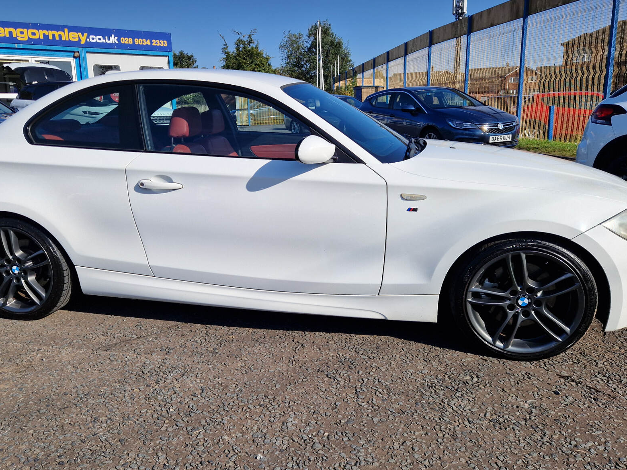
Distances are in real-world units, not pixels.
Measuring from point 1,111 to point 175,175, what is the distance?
7.31 m

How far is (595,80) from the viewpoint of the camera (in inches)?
442

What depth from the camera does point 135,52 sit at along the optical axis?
2247cm

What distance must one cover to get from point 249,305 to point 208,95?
1.27m

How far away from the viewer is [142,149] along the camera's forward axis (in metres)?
3.10

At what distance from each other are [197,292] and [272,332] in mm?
526

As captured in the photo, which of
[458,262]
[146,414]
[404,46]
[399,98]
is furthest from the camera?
[404,46]

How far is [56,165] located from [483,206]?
2460mm

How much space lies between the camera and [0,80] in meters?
19.4

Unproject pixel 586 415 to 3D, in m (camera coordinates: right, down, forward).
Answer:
(1.21, 0.80, 2.44)

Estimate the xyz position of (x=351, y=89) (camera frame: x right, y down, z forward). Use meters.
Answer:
(2.80, -10.66, 39.01)

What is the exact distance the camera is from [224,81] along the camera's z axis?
10.2ft

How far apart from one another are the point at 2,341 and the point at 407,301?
7.85 ft

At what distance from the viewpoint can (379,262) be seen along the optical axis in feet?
9.47

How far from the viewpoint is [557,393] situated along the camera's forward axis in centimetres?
262

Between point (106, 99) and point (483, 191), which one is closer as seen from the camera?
point (483, 191)

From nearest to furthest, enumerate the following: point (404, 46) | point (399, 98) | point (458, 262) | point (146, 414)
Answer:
point (146, 414) < point (458, 262) < point (399, 98) < point (404, 46)

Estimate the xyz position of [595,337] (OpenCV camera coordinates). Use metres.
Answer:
(1.63, 0.59, 3.18)

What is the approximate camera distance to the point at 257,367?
9.35ft

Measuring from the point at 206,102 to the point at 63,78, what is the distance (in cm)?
1861

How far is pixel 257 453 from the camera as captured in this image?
219 cm

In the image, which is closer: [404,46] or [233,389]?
[233,389]

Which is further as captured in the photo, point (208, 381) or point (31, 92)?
point (31, 92)
